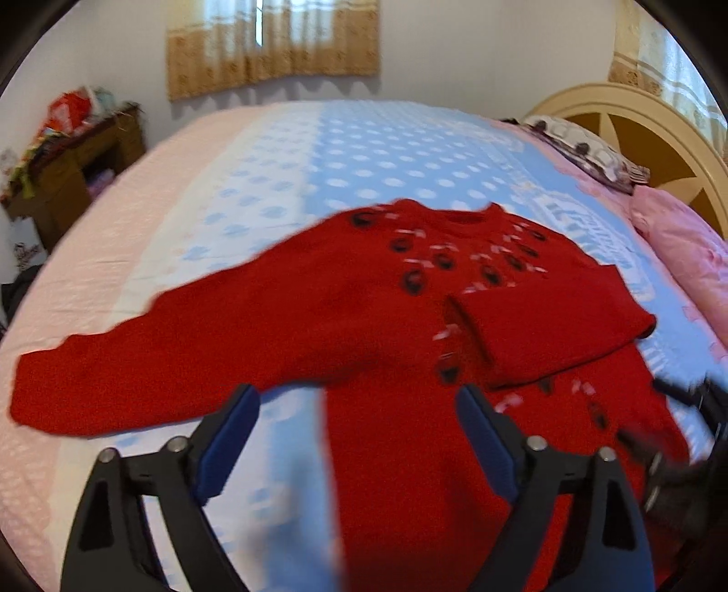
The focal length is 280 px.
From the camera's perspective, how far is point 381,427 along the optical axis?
169mm

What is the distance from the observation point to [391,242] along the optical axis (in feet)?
0.97

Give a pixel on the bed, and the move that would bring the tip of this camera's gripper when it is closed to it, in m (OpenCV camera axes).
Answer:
[282, 150], offset (-0.147, -0.357, 0.353)

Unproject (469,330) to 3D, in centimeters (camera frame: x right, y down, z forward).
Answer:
(9.5, 1.7, 21.9)

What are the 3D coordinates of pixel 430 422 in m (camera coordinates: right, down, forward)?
(0.050, 0.075, 0.171)

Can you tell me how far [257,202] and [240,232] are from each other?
7.0cm

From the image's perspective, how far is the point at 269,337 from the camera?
8.30 inches

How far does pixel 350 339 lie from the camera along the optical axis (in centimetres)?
20.4

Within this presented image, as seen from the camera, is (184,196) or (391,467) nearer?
(391,467)

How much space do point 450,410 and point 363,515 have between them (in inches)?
3.62

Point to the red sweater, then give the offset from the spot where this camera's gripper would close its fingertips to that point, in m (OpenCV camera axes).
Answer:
(387,319), offset (0.026, -0.028, 0.094)

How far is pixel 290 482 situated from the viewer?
149 millimetres

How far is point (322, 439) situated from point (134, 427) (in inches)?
6.03

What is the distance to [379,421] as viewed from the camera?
172mm

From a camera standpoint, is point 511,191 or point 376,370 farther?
point 511,191

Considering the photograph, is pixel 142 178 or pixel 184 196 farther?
pixel 142 178

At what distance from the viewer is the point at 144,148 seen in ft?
4.67

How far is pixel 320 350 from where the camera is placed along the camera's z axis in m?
0.20

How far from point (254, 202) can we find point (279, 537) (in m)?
0.38
